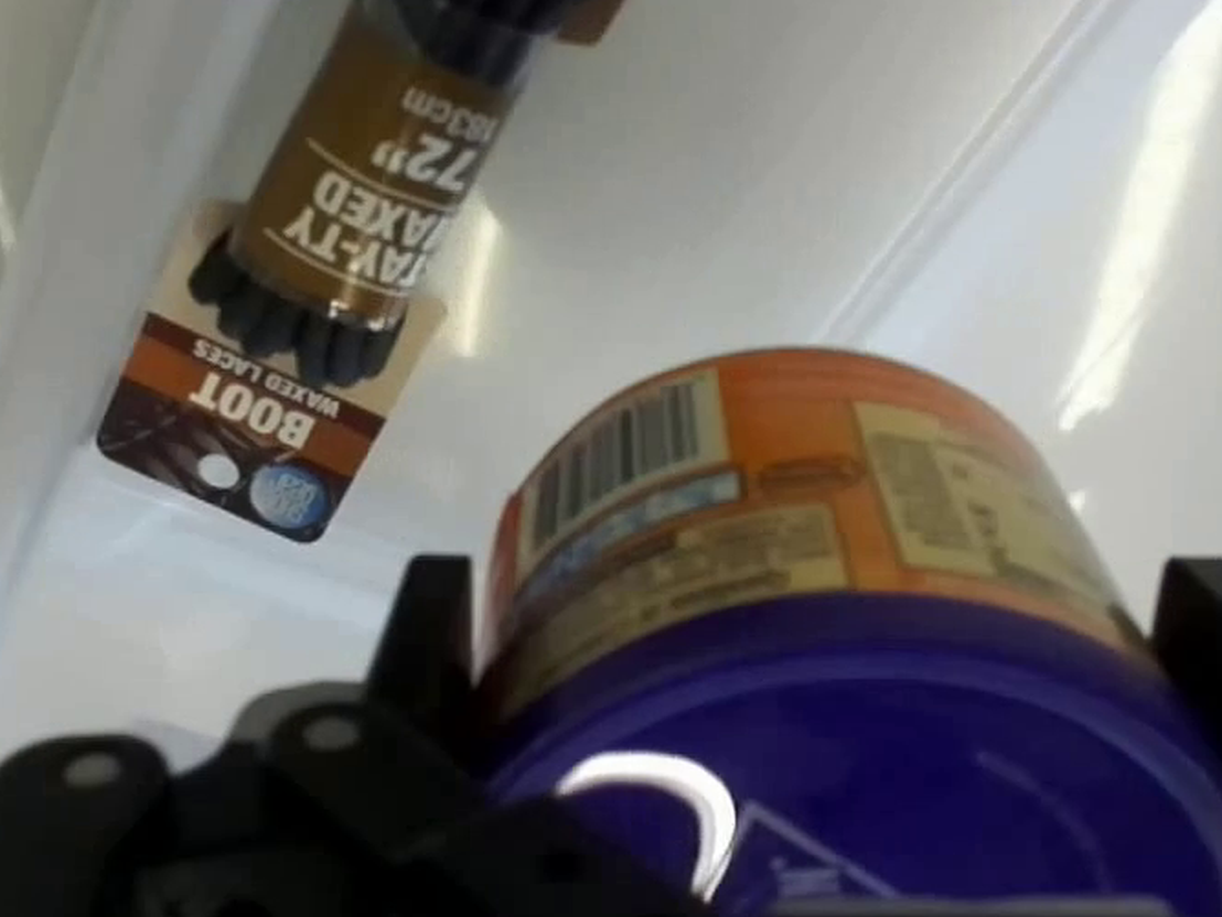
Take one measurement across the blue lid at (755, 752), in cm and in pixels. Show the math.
True span ~ 6.9 cm
Edge pixels: (506, 747), (1214, 763)
Span in pixels = sqrt((1214 - 506)**2 + (763 - 747)**2) = 708 px
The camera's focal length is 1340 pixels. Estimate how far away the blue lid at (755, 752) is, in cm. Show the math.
Depth = focal length * true span / span in pixels = 1340 * 6.9 / 708 = 13.1 cm
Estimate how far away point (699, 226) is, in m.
0.257
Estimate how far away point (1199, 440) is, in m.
0.300
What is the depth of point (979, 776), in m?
0.151
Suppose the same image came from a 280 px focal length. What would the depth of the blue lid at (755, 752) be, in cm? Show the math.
Depth = focal length * true span / span in pixels = 280 * 6.9 / 708 = 2.7 cm
